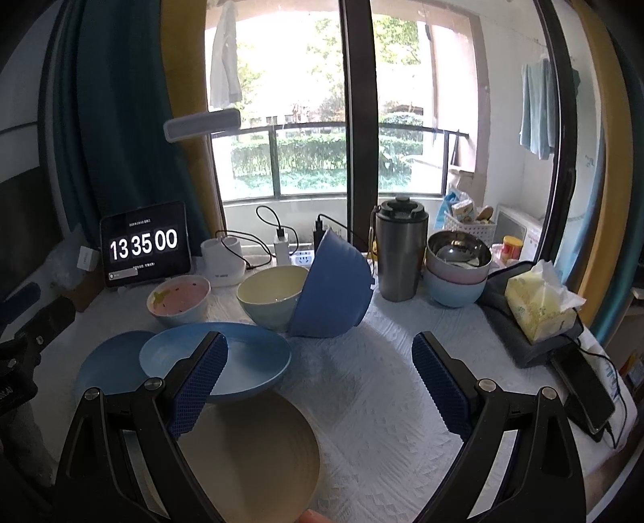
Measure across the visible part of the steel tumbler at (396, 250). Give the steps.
Real size ≈ 18.1 cm
Opposite edges: (393, 302), (401, 196)
Size in the image = sqrt((401 - 393)^2 + (302 - 196)^2) = 106 px
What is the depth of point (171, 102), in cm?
36.6
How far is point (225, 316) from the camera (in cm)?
40.5
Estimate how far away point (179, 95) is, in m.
0.365
